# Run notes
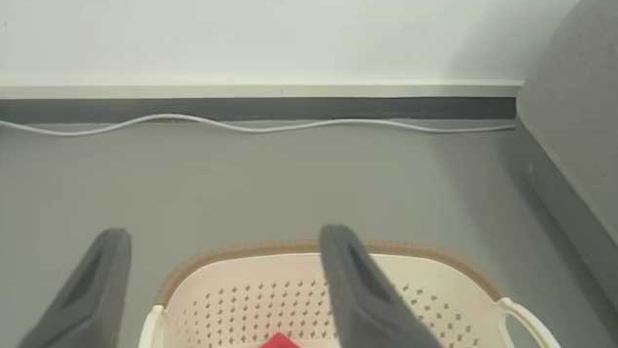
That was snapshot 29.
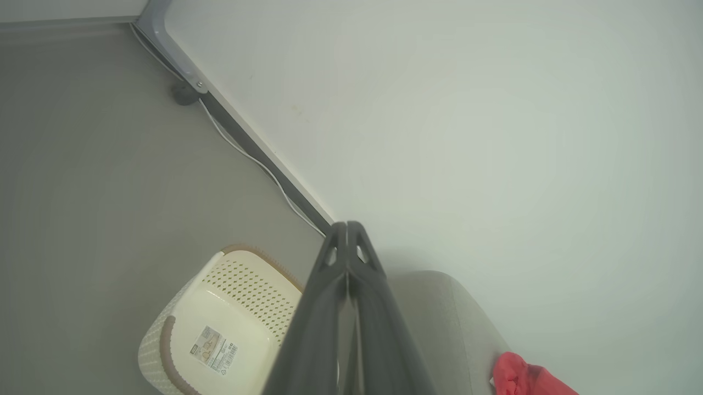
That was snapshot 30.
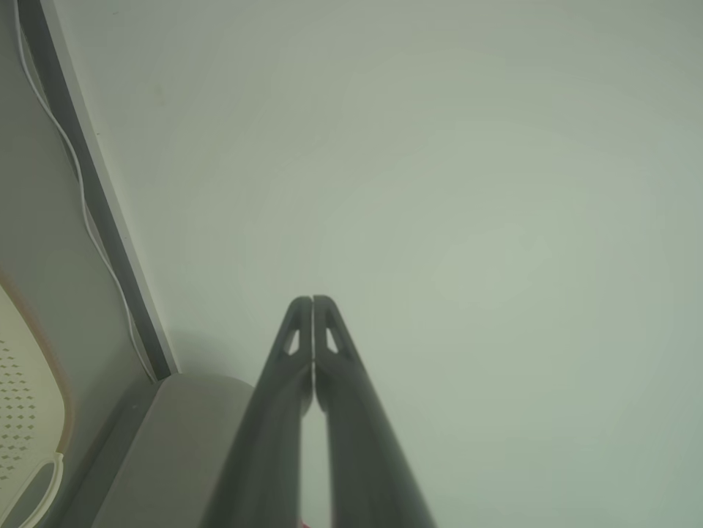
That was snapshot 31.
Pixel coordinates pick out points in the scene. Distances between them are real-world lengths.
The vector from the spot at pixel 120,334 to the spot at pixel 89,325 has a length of 110mm.
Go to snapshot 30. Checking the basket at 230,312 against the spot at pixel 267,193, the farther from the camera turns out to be the spot at pixel 267,193.
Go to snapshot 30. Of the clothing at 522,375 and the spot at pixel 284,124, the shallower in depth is the clothing at 522,375.
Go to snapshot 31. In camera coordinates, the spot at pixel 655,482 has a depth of 1122mm.
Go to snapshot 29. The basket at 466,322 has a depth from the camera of 458mm.
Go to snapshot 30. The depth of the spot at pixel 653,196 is 684mm.
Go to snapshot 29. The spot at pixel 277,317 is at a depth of 492mm.
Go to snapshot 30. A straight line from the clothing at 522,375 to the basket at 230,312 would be 662mm long.
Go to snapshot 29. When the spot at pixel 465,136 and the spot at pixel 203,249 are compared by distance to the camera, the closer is the spot at pixel 203,249.
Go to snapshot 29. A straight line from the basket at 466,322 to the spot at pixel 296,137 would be 435mm long.
